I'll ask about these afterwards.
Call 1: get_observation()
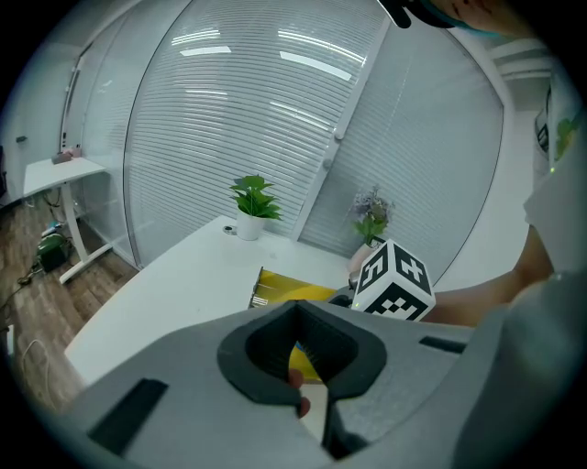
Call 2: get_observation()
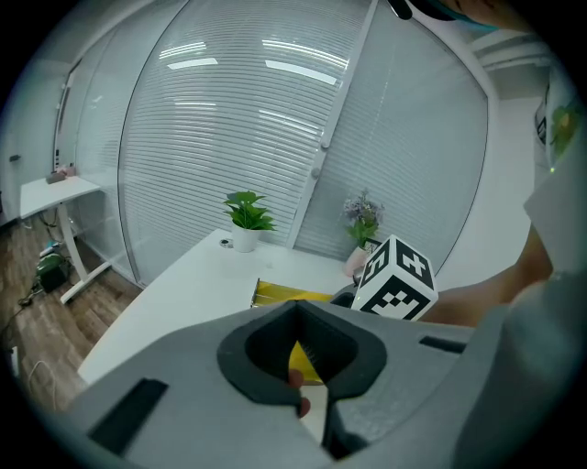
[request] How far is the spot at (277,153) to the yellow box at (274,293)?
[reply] About 477mm, straight-line.
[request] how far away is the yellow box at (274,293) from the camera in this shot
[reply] It's about 320mm away.
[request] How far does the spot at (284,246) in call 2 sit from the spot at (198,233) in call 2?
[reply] Just about 417mm.
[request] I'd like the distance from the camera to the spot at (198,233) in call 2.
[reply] Approximately 579mm.
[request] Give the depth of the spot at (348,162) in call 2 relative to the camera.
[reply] I'd estimate 489mm.
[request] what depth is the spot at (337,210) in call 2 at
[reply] The spot at (337,210) in call 2 sits about 559mm away.
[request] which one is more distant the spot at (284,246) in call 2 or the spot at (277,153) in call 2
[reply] It would be the spot at (284,246) in call 2.
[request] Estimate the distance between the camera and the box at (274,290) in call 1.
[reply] Estimated at 309mm.
